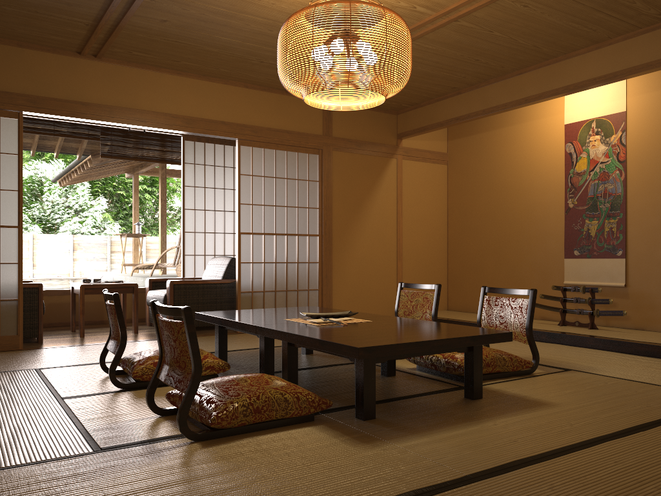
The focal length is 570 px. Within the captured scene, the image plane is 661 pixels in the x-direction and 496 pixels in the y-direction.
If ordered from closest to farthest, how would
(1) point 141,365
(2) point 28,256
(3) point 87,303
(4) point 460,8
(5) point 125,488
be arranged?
(5) point 125,488 < (1) point 141,365 < (4) point 460,8 < (3) point 87,303 < (2) point 28,256

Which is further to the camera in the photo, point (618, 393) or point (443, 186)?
point (443, 186)

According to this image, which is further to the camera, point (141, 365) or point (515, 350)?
point (515, 350)

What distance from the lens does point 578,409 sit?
9.19ft

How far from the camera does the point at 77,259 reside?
12.1m

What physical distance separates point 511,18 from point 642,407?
2.85 meters

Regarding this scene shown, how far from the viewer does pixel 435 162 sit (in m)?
7.15

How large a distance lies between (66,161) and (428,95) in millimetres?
15967

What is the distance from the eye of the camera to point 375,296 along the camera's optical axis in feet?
21.8

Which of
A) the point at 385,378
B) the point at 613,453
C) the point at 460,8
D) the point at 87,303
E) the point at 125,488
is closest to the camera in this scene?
the point at 125,488

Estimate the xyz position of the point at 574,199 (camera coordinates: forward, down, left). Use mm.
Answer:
(5770, -607, -2457)

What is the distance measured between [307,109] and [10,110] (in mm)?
2814

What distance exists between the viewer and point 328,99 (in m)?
3.77

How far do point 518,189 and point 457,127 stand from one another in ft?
4.11

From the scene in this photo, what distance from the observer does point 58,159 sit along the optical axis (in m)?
18.1

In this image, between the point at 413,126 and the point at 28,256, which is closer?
the point at 413,126

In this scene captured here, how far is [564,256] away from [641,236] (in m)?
0.80

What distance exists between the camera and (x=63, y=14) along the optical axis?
162 inches

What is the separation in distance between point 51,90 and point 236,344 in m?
2.63

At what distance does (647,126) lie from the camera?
17.0ft

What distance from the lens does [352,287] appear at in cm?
646

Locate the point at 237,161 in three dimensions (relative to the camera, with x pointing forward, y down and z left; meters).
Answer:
(5.71, -0.97, 0.92)

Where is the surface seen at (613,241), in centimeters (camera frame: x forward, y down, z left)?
(542, -17, -268)
